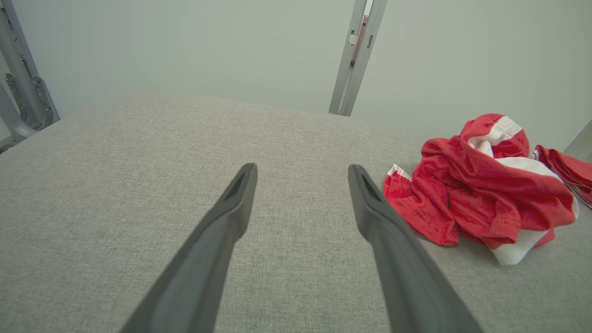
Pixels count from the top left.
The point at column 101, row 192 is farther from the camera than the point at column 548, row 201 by 0.036 meters.
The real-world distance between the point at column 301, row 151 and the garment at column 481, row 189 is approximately 0.202 meters.
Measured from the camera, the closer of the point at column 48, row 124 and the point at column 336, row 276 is the point at column 336, row 276.
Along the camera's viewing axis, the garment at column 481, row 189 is 0.209 meters out.
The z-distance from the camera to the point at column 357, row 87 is 0.729 meters.
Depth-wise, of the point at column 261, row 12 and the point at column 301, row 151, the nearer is the point at column 301, row 151.
